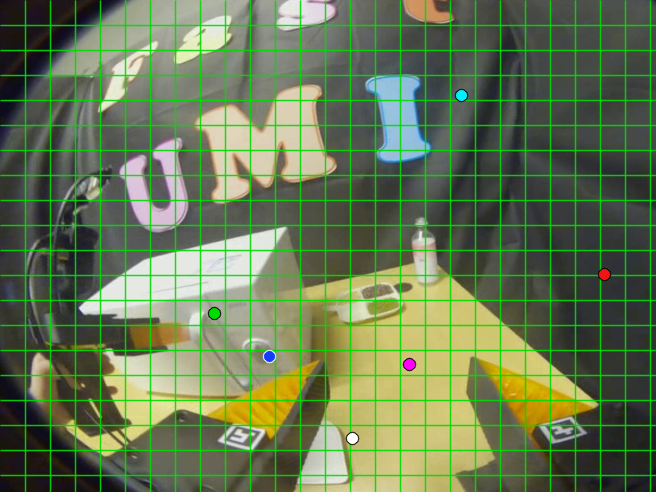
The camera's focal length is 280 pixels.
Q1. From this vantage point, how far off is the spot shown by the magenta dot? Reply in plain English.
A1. Seen from the camera, the spot shown by the magenta dot lies at a depth of 41.2 cm.

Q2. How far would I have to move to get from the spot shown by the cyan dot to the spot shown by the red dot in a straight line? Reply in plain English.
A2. A string stretched from the spot shown by the cyan dot to the spot shown by the red dot would measure 71.6 cm.

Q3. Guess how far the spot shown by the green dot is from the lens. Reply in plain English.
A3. In camera coordinates, the spot shown by the green dot has a depth of 34.3 cm.

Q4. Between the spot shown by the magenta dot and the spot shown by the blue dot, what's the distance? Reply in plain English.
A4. Taking depth into account, the spot shown by the magenta dot and the spot shown by the blue dot are 23.5 cm apart.

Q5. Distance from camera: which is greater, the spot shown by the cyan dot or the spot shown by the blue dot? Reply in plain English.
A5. Between the spot shown by the cyan dot and the spot shown by the blue dot, the greater distance from the camera belongs to the spot shown by the cyan dot.

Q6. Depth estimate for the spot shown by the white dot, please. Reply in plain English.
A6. From the viewpoint of this photo, the spot shown by the white dot is 29.1 cm away.

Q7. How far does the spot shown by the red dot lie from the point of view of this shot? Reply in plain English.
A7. The spot shown by the red dot is at a depth of 41.9 cm.

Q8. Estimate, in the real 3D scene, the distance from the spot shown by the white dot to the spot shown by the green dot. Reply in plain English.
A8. Measured point to point, the spot shown by the white dot and the spot shown by the green dot are 27.3 cm apart.

